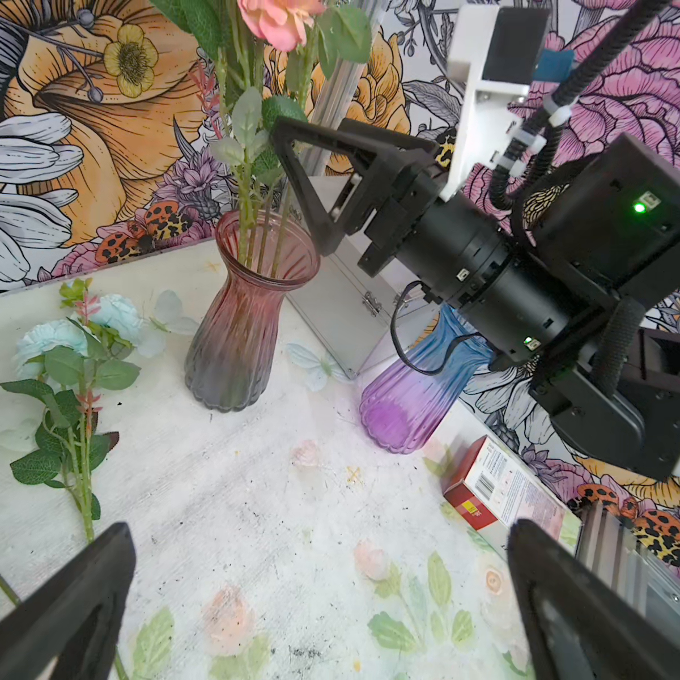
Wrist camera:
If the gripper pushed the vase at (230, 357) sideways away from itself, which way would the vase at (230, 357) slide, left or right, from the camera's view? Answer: Left.
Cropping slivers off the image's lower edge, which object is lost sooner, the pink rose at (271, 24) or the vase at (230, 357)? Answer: The vase.
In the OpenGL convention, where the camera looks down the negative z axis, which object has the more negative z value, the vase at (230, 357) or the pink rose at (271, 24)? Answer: The vase.
